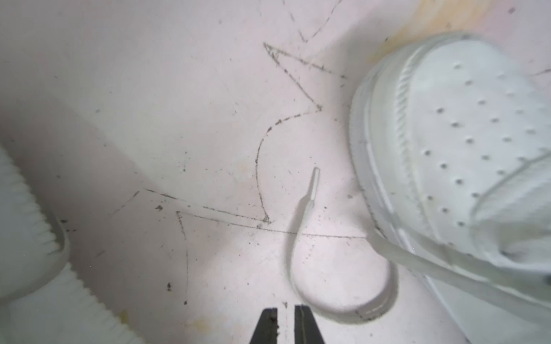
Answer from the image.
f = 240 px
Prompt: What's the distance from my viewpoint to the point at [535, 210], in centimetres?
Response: 8.1 cm

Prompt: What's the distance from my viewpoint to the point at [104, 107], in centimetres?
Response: 15.2 cm

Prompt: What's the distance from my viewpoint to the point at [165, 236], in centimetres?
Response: 15.2 cm

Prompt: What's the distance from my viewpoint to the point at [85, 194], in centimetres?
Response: 15.2 cm

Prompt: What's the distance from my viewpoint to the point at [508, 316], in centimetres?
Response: 8.8 cm

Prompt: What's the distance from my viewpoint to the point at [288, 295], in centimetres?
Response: 15.2 cm

